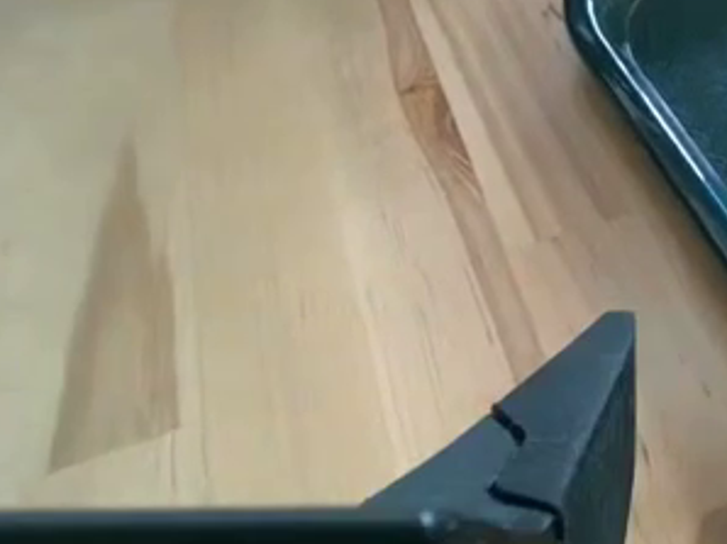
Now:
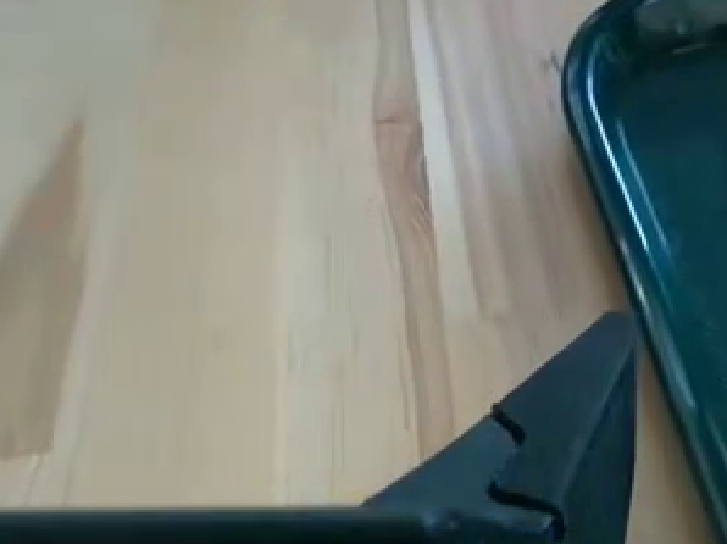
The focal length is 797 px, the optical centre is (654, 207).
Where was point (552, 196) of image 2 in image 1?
[578, 125]
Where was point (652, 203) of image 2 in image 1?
[674, 112]
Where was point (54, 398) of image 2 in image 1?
[172, 383]
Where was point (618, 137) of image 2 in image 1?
[629, 61]
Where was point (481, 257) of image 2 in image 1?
[526, 190]
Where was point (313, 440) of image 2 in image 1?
[411, 373]
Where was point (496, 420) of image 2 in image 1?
on the gripper
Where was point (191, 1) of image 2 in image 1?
[202, 23]
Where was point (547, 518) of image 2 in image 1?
on the gripper
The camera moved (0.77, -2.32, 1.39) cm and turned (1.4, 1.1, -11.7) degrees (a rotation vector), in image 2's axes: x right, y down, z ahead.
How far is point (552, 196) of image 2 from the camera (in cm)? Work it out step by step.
Same point in image 1: (578, 125)
Lens distortion: small
Without the rotation = (578, 125) rotated by (-1.4, -1.1, 11.7) degrees = (579, 129)
Disparity in y = 129 - 196 = -67 px
Pixels from centre = 129 - 207 = -78 px
Depth = (focal length · move down - pixels from centre · move ahead) / disparity = (797 · (-2.32) - (-78) · 1.39) / (-67) = (-1849.04 - (-108.42)) / (-67) = -1740.62 / (-67) = 26.0 cm
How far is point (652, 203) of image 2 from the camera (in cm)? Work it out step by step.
Same point in image 1: (674, 112)
Lens distortion: small
Without the rotation = (674, 112) rotated by (-1.4, -1.1, 11.7) degrees = (676, 136)
Disparity in y = 136 - 203 = -67 px
Pixels from centre = 136 - 207 = -71 px
Depth = (focal length · move down - pixels from centre · move ahead) / disparity = (797 · (-2.32) - (-71) · 1.39) / (-67) = (-1849.04 - (-98.69)) / (-67) = -1750.35 / (-67) = 26.1 cm
